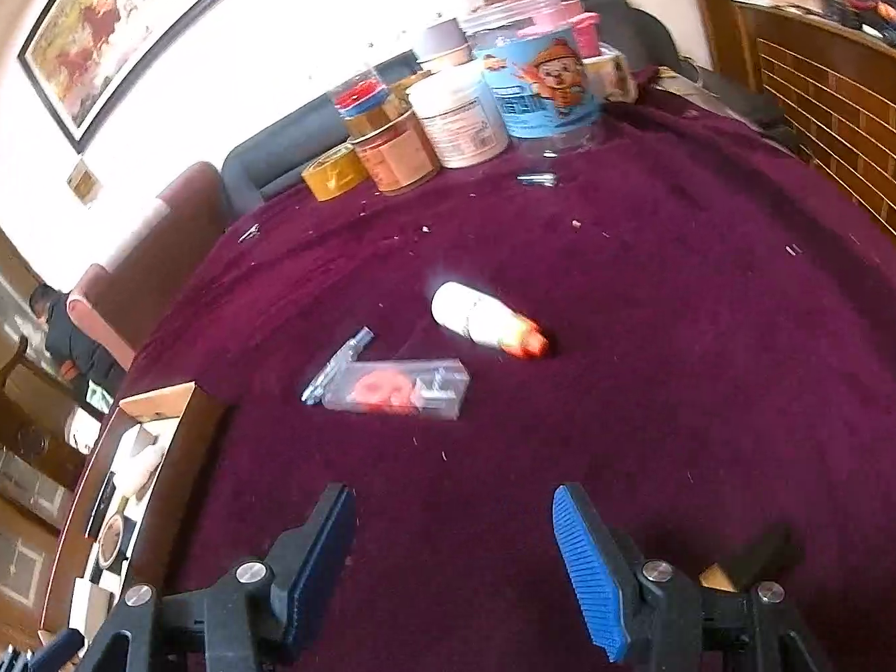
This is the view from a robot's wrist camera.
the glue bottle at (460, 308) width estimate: 2.5 centimeters
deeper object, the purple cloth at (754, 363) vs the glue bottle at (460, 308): The glue bottle
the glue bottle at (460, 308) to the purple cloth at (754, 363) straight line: 15.7 centimeters
